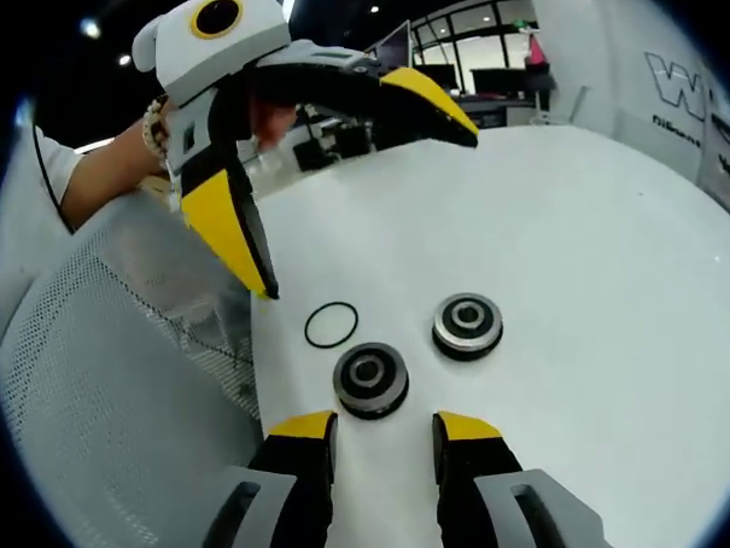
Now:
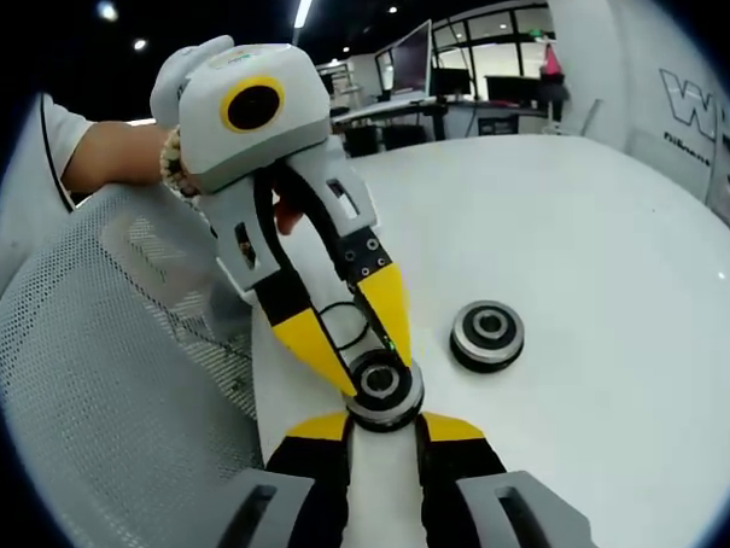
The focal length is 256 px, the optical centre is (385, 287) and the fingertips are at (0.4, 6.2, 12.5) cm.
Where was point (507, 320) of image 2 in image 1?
[484, 310]
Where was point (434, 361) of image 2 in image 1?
[417, 351]
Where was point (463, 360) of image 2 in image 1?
[444, 349]
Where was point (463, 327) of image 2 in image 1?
[443, 319]
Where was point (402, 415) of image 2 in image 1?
[391, 402]
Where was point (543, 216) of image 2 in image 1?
[527, 207]
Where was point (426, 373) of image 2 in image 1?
[409, 363]
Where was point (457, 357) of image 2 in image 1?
[439, 347]
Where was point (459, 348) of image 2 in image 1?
[439, 338]
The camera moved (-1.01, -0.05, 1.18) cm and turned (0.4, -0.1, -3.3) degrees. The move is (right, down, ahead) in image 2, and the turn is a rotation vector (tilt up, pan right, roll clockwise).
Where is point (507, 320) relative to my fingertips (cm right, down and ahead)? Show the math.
Same point in image 1: (484, 310)
Lens distortion: too large to triangulate
Depth by eye ≈ 13.2 cm
Right of the camera ≈ 6.9 cm
Down from the camera ≈ 1.9 cm
Offset = (right, down, depth) - fingertips = (6.9, 1.9, 13.2) - (0.4, 6.2, 12.5) = (6.5, -4.3, 0.7) cm
Between the fingers? no
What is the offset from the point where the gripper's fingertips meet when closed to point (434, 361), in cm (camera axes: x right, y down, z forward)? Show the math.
Same point in image 1: (417, 351)
Lens distortion: small
With the camera's turn undone = (417, 351) rotated by (-0.4, 0.1, 3.3) degrees = (414, 355)
Disparity in x = 414 - 434 = -20 px
Pixels from centre = 414 - 385 = 29 px
Depth = (focal length · move right - pixels from centre · move ahead) / disparity = (256 · (-1.01) - 29 · 1.18) / (-20) = (-258.56 - 34.22) / (-20) = -292.78 / (-20) = 14.6 cm
Right of the camera ≈ 3.0 cm
Down from the camera ≈ 4.5 cm
Offset = (right, down, depth) - fingertips = (3.0, 4.5, 14.6) - (0.4, 6.2, 12.5) = (2.6, -1.7, 2.1) cm
Between the fingers? no
